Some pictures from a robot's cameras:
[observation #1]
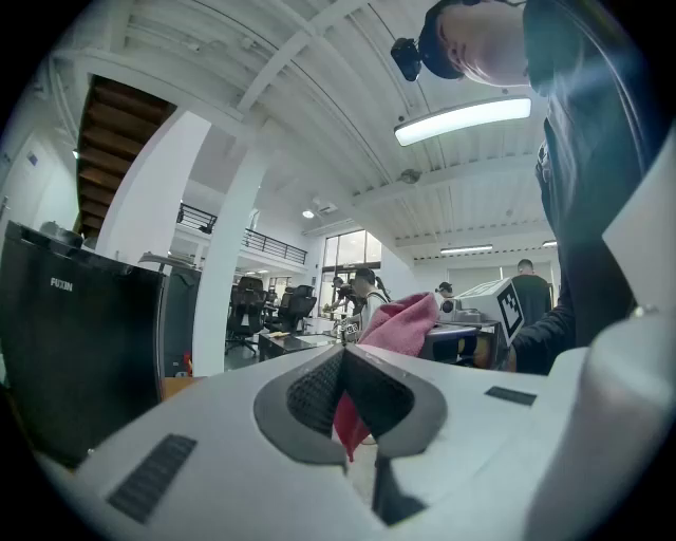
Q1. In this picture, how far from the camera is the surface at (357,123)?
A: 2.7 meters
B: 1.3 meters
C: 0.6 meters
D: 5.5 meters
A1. B

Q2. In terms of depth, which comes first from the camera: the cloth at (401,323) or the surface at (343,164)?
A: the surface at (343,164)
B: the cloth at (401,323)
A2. B

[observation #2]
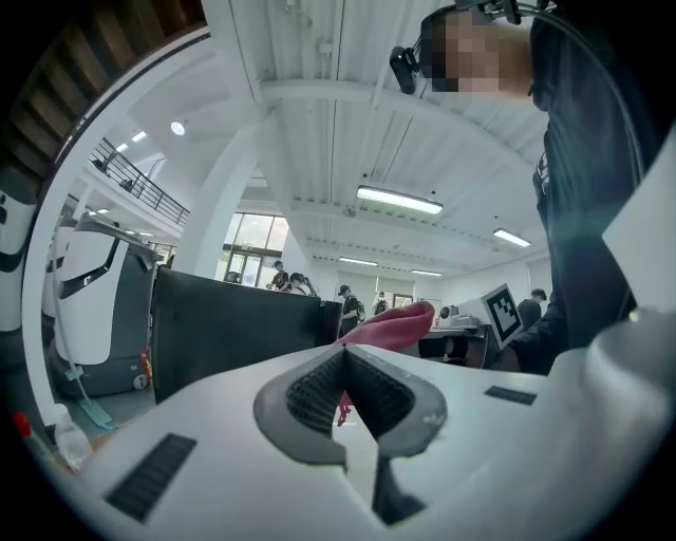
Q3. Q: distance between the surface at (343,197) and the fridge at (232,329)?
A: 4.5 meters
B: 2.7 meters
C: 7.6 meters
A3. B

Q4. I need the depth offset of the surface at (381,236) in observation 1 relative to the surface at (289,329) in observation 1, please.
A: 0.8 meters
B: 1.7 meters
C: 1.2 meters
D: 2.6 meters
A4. C

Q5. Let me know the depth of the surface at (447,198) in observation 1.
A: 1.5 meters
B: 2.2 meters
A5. B

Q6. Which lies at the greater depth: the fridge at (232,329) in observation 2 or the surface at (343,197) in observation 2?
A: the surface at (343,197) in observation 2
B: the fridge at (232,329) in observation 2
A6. A

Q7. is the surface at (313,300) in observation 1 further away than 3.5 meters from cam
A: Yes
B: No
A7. B

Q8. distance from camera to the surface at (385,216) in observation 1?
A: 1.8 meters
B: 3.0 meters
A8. B

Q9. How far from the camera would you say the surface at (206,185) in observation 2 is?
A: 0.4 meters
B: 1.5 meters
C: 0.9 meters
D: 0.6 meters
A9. C

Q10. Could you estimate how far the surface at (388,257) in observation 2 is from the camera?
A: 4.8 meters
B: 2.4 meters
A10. A

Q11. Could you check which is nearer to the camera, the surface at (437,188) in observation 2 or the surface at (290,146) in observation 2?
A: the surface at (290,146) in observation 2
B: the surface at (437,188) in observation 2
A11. A

